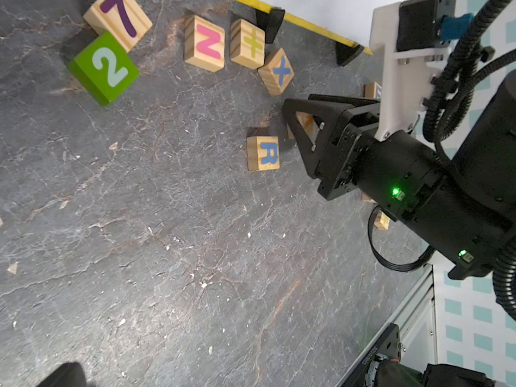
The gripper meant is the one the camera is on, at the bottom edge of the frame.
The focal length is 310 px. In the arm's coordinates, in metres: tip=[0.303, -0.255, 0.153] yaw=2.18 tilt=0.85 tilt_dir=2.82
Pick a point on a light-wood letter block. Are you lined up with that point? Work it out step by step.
Light-wood letter block: at (204, 36)
Spot straight below the gripper: (81, 291)
Error right in the picture ≈ 0.083 m
Error up in the picture ≈ 0.174 m
Picture right, in the arm's axes = (cos(yaw), sin(yaw)) = (cos(2.18), sin(2.18)) = (-0.572, 0.820)
Picture up, in the arm's axes = (-sin(yaw), cos(yaw)) = (-0.820, -0.572)
Move = error right · picture right + error up · picture up = 0.083 · (-0.572, 0.820) + 0.174 · (-0.820, -0.572) = (-0.190, -0.031) m
Target = tip + move = (0.303, -0.255) + (-0.190, -0.031) = (0.113, -0.286) m
Distance to move = √((-0.190)² + (-0.031)²) = 0.193 m
Lined up (within 0.02 m)? 0.193 ≥ 0.02, so no
